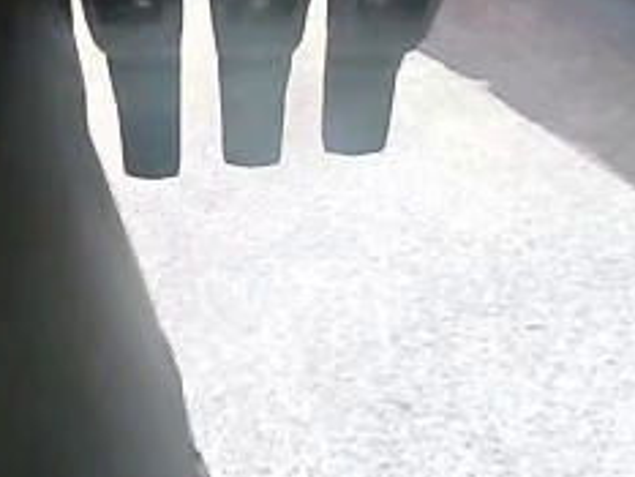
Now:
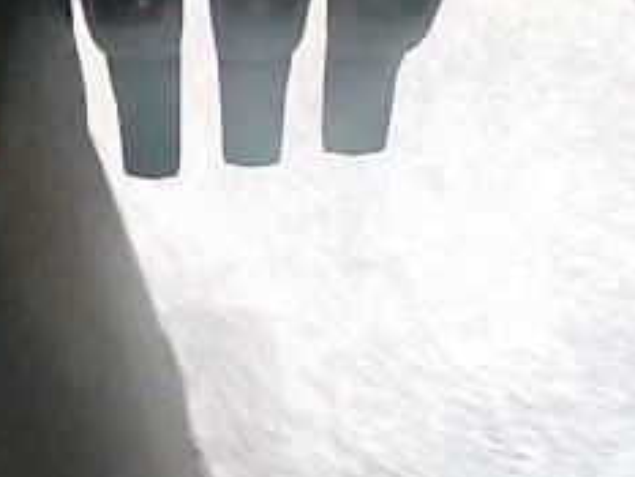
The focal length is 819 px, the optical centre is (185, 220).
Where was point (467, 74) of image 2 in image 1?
[482, 311]
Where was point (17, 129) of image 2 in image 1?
on the gripper
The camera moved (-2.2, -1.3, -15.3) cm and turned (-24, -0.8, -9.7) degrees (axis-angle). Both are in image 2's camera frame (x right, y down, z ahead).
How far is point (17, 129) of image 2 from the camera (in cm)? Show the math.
Match in image 1: it moves with the camera, so can't triangulate
Estimated depth ≈ 6.3 cm
